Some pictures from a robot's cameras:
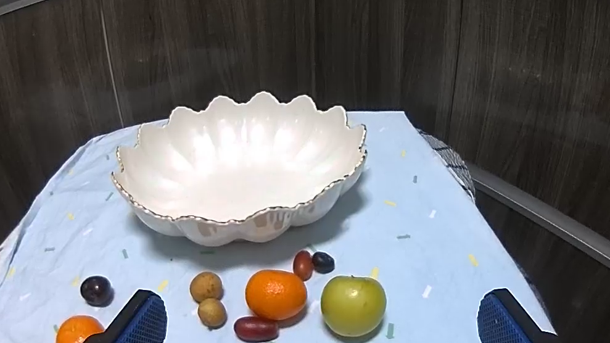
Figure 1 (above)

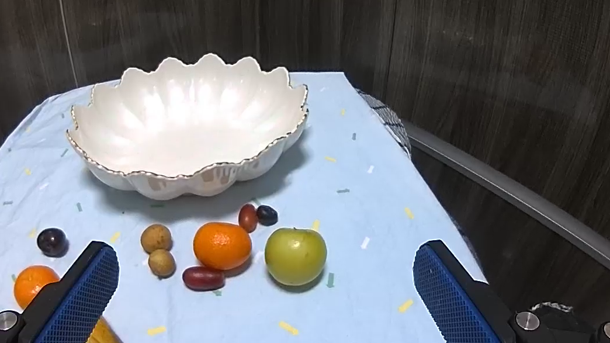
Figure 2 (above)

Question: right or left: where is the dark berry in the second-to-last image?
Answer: left

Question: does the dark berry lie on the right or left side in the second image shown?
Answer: left

